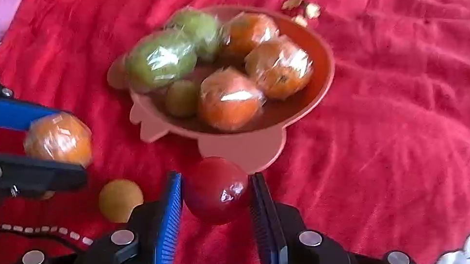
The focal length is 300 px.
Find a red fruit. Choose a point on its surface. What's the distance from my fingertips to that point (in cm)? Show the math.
Where the fingertips would meet: at (217, 190), depth: about 12.9 cm
Red fruit: at (214, 183), depth: about 11.3 cm
Forward = object depth - fingertip depth = 11.3 - 12.9 = -1.6 cm
Right of the fingertips: about -0.1 cm
Down from the fingertips: about -0.7 cm
Distance = sqrt(forward^2 + right^2 + down^2) = sqrt((-1.6)^2 + (-0.1)^2 + (-0.7)^2) = 1.7 cm
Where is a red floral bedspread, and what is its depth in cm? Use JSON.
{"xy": [454, 144], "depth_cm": 14.3}
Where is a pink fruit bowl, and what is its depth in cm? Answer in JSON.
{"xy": [252, 148], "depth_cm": 15.6}
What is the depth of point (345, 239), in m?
0.124
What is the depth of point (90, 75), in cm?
24.3
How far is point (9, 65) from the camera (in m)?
0.273
